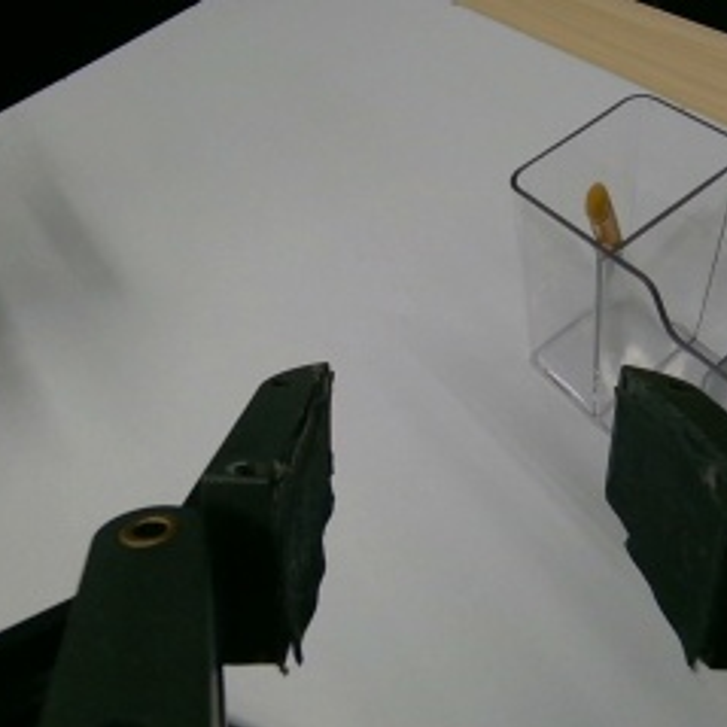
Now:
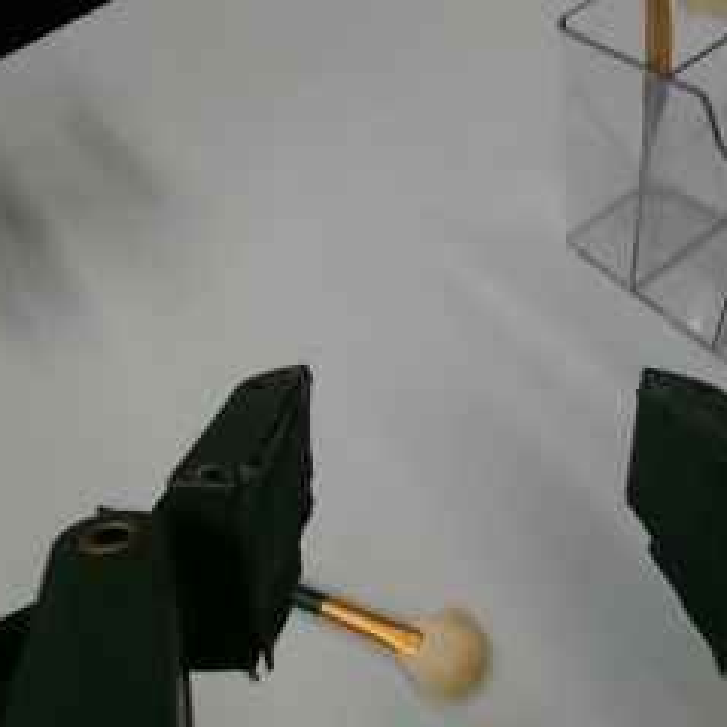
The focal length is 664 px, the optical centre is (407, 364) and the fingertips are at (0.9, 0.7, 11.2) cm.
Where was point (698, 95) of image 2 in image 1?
[643, 278]
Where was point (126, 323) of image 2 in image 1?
[83, 430]
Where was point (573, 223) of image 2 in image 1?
[535, 341]
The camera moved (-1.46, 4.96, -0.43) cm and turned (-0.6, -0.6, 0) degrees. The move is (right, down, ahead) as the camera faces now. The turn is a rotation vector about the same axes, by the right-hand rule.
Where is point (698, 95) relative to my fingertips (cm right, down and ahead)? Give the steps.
In image 1: (643, 278)
Lens distortion: small
With the camera's turn undone = (643, 278) rotated by (0.6, 0.6, 0) degrees = (651, 271)
Shift in y = 271 - 95 = 176 px
Pixels from centre = 271 - 364 = -93 px
Depth = (focal length * move down - pixels from centre * move ahead) / shift = (664 * 4.96 - (-93) * (-0.43)) / 176 = (3293.44 - 39.99) / 176 = 3253.45 / 176 = 18.5 cm
Right of the camera = (x - centre x) * depth / focal length = (698 - 407) * 18.5 / 664 = 8.1 cm
Down from the camera = (y - centre y) * depth / focal length = (95 - 364) * 18.5 / 664 = -7.5 cm
From the fingertips = (right, down, depth) - fingertips = (8.1, -7.5, 18.5) - (0.9, 0.7, 11.2) = (7.2, -8.2, 7.3) cm
Between the fingers? no
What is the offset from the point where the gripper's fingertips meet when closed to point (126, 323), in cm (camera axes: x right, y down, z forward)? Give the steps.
In image 1: (83, 430)
Lens distortion: small
With the camera's turn undone = (83, 430) rotated by (0.6, 0.6, 0) degrees = (92, 423)
Shift in y = 423 - 323 = 100 px
Pixels from centre = 423 - 364 = 59 px
Depth = (focal length * move down - pixels from centre * move ahead) / shift = (664 * 4.96 - 59 * (-0.43)) / 100 = (3293.44 - (-25.37)) / 100 = 3318.81 / 100 = 33.2 cm
Right of the camera = (x - centre x) * depth / focal length = (126 - 407) * 33.2 / 664 = -14.1 cm
Down from the camera = (y - centre y) * depth / focal length = (323 - 364) * 33.2 / 664 = -2.1 cm
From the fingertips = (right, down, depth) - fingertips = (-14.1, -2.1, 33.2) - (0.9, 0.7, 11.2) = (-15.0, -2.8, 22.0) cm
Between the fingers? no
